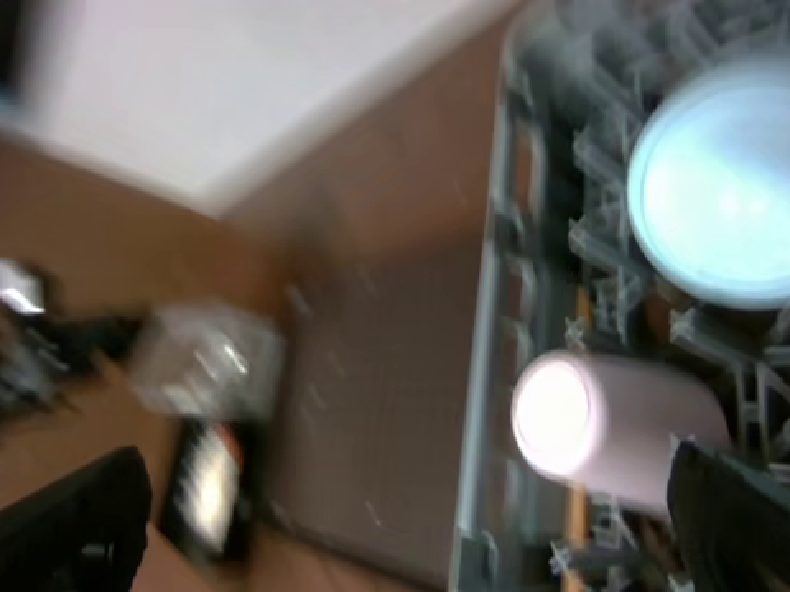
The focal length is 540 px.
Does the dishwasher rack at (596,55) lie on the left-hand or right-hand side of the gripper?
right
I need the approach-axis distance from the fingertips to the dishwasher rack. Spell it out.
thirty-two centimetres
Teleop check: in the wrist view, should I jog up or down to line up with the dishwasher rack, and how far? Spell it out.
up by seven centimetres
